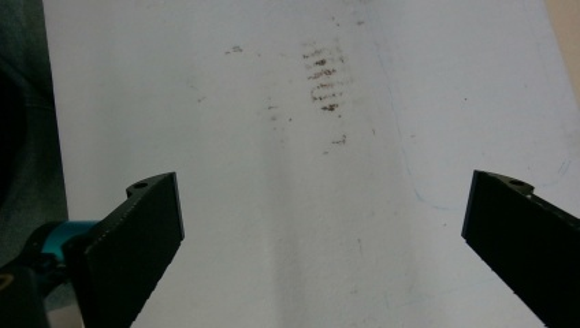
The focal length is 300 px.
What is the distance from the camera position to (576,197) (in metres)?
0.297

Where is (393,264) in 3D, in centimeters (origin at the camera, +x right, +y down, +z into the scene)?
(9.5, 9.1, 26.9)

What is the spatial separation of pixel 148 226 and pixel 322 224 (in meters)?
0.202

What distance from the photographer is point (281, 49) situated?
283 millimetres

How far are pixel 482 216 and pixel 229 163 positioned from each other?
0.209 meters

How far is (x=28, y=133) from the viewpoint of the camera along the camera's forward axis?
32.4 centimetres

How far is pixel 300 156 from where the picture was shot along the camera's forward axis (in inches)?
10.73

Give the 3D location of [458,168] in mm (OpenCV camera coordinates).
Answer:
(166, 4, 287)

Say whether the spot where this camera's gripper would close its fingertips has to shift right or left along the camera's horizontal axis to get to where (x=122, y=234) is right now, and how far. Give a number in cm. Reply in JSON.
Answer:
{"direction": "left", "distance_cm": 4.8}

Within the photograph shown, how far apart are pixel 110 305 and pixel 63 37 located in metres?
0.294

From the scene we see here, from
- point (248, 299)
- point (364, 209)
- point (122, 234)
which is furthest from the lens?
point (364, 209)

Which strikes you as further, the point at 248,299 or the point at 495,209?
the point at 248,299

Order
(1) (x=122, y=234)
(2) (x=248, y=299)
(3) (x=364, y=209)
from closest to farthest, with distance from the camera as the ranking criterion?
1. (1) (x=122, y=234)
2. (2) (x=248, y=299)
3. (3) (x=364, y=209)

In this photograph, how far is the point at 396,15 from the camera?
0.300 metres

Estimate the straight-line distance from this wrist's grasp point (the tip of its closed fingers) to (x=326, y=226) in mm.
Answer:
164

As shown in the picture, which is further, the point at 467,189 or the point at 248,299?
the point at 467,189

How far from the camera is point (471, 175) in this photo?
28.8 cm

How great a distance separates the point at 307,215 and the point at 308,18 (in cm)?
19.0

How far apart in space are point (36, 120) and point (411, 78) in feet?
1.344

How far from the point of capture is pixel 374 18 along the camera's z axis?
29.7cm

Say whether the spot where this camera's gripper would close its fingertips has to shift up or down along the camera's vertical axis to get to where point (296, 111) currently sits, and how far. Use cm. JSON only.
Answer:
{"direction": "up", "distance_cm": 5.8}

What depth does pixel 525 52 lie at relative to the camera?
0.311m

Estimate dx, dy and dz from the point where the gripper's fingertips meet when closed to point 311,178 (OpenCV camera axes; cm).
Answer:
(1.1, 0.4, 15.9)

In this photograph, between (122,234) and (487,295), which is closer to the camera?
(122,234)

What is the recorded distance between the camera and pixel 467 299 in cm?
27.2

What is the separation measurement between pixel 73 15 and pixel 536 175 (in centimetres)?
46.8

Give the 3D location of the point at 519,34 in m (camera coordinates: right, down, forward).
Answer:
(0.245, -0.138, 0.313)
